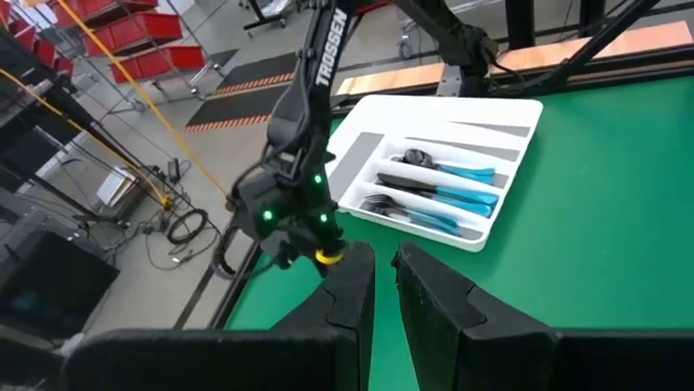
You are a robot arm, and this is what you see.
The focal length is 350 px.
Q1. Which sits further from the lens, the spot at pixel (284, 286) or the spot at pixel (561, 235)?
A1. spot at pixel (284, 286)

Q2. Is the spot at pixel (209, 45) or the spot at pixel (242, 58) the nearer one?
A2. spot at pixel (242, 58)

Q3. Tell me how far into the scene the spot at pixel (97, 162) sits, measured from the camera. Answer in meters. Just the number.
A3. 2.992

